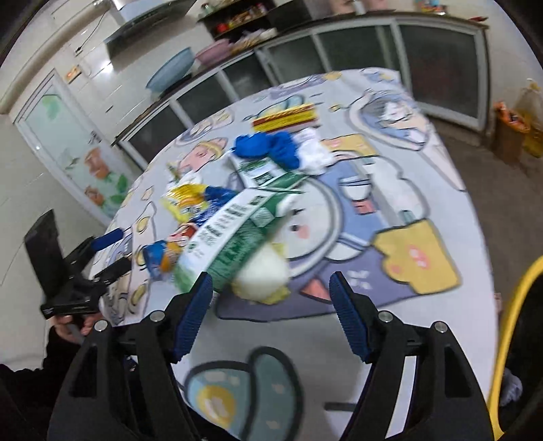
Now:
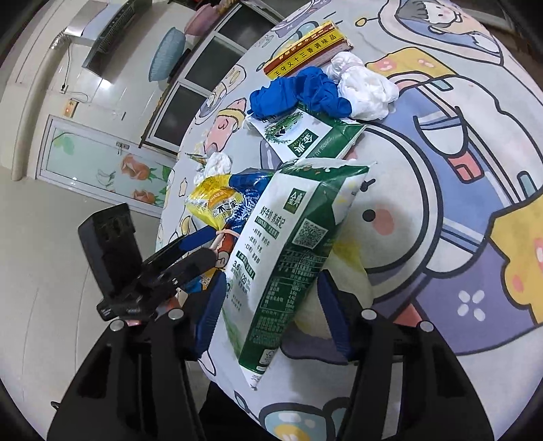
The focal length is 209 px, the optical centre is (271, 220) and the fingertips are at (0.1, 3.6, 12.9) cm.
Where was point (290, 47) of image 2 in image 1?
[276, 113]
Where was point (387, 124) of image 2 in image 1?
[320, 179]
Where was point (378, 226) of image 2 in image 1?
[300, 234]
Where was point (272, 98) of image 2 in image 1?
[251, 145]
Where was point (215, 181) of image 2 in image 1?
[191, 188]
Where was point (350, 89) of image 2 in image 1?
[303, 153]
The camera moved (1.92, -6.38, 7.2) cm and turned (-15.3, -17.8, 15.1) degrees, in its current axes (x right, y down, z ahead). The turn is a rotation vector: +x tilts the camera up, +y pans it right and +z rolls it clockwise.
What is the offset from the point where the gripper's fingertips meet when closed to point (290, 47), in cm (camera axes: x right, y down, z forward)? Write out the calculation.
Same point in image 1: (276, 113)
Lens distortion: too large to triangulate
Depth: about 19.6 cm
Right of the camera: about 2.4 cm
Down from the camera: about -21.9 cm
From the fingertips = (right, down, depth) - fingertips = (2.4, -21.9, 19.6) - (0.1, 3.6, 12.9) = (2.3, -25.5, 6.7) cm
Would the fingertips close on that exact spot? no
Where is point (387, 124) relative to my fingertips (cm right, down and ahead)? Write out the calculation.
Same point in image 1: (320, 179)
Lens distortion: too large to triangulate
Depth: about 13.8 cm
Right of the camera: about 9.5 cm
Down from the camera: about -7.8 cm
From the fingertips = (right, down, depth) - fingertips = (9.5, -7.8, 13.8) - (0.1, 3.6, 12.9) = (9.4, -11.4, 0.9) cm
Would the fingertips close on that exact spot? no
